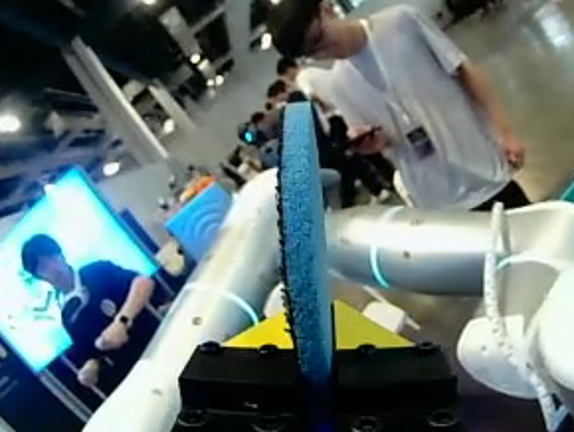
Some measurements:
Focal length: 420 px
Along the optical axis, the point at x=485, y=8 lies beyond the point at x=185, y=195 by 2.38 metres.
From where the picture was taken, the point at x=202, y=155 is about 6.79 metres away.
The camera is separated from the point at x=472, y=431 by 0.67 metres.
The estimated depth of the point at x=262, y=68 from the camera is 6.75 metres.
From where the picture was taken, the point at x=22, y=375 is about 2.20 metres away.
